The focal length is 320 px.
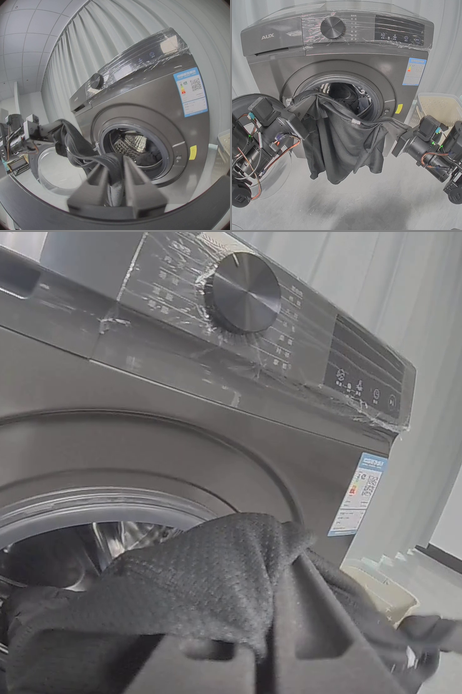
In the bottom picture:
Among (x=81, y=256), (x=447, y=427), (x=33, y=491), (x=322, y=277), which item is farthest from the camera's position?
(x=447, y=427)

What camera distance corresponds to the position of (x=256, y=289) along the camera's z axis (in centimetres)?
20.6

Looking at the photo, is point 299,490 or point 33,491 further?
point 299,490

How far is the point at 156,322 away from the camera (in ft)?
0.619

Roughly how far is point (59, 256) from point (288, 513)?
30.5cm

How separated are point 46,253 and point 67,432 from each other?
0.115 meters

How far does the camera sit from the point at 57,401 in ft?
0.621

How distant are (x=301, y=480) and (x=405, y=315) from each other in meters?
1.222

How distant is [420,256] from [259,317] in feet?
4.654

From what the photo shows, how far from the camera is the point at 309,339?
0.850 ft

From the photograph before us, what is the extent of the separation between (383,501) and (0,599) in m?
1.574

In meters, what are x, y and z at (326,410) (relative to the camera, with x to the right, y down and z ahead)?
(0.092, -0.049, 0.305)

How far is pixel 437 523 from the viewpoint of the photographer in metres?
2.204

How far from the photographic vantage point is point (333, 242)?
33.00 inches

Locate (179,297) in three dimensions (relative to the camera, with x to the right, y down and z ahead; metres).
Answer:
(-0.035, -0.105, 0.190)

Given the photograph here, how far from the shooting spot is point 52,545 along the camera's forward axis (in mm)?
579

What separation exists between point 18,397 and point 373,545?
1.846 meters

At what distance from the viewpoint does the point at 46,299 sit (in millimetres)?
157

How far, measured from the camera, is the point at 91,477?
234mm

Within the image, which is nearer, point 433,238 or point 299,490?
point 299,490

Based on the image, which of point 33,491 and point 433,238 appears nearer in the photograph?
point 33,491

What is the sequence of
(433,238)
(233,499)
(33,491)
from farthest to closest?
(433,238), (233,499), (33,491)

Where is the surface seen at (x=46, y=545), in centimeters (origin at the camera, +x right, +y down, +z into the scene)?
(-33.9, 16.8, 57.9)
